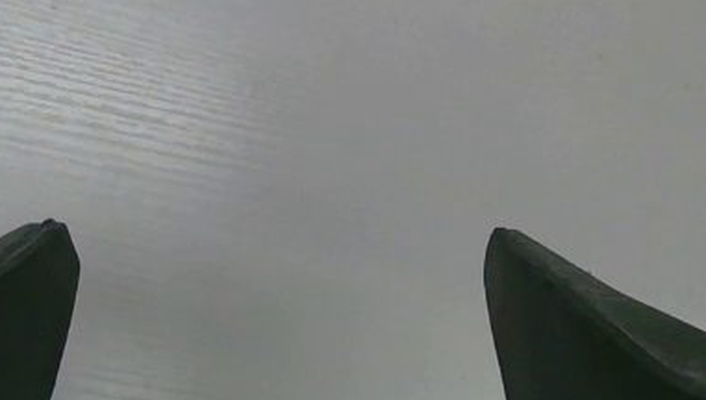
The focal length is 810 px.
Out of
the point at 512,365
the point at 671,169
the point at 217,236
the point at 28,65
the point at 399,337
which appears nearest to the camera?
the point at 512,365

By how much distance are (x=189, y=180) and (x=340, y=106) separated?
6.0 cm

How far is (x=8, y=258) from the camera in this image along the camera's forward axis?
0.384 ft

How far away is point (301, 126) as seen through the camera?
0.920 feet

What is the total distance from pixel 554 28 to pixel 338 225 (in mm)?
118

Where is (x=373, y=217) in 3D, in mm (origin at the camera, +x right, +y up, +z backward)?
(7, -6, -291)

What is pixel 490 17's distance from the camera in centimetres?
30.7

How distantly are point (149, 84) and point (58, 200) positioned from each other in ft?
0.157

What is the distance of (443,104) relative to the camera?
0.301m

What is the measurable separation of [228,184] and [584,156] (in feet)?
0.472

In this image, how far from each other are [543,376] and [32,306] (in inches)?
3.07

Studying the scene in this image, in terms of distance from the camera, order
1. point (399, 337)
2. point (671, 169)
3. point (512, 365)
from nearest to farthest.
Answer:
point (512, 365) < point (399, 337) < point (671, 169)

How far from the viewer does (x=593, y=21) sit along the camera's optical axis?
0.325m

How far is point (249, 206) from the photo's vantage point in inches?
10.79

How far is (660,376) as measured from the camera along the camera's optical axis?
0.082 metres

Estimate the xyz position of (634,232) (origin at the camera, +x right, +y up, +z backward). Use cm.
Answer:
(11.3, -1.3, -33.3)

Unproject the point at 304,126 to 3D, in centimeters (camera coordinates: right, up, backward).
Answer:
(-1.7, 2.6, -28.1)

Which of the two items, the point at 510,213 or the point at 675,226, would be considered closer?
the point at 510,213

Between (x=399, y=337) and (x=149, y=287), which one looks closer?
(x=149, y=287)

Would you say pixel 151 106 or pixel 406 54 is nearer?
pixel 151 106

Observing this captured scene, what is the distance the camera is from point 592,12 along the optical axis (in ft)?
1.065

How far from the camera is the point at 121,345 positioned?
259 mm

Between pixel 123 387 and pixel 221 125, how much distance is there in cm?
9.2
